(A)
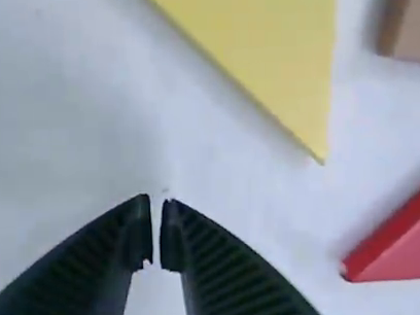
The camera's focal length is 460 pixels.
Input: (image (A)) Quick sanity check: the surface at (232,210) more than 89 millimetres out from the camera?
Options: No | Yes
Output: Yes
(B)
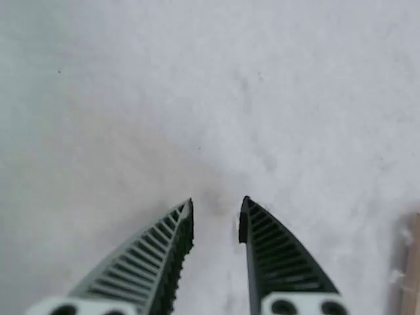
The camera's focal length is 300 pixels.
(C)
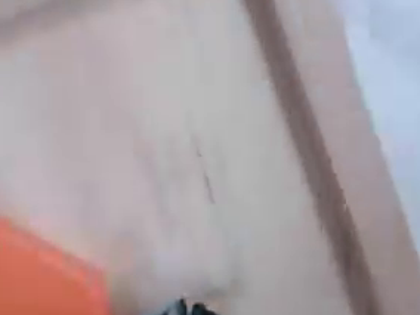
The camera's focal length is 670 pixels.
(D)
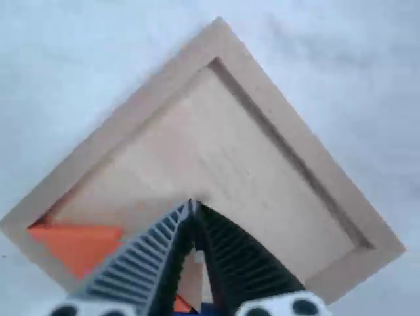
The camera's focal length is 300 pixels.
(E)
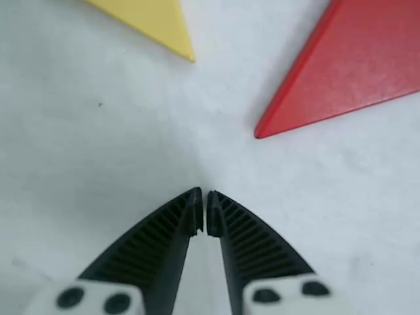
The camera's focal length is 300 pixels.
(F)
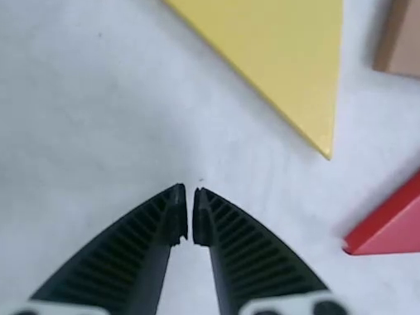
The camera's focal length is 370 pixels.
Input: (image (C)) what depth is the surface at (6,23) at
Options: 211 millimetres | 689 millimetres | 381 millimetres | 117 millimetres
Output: 117 millimetres
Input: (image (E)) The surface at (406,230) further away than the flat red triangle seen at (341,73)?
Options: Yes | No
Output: Yes
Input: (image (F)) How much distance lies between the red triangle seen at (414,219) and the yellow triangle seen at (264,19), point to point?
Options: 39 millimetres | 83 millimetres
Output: 83 millimetres
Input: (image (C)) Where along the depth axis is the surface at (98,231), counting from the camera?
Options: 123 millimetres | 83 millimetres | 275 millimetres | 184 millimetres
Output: 123 millimetres
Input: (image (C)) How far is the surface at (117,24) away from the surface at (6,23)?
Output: 19 millimetres.
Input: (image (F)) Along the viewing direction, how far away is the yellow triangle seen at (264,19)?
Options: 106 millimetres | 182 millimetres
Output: 106 millimetres
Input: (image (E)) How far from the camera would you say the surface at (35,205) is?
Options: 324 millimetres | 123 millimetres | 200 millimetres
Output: 123 millimetres
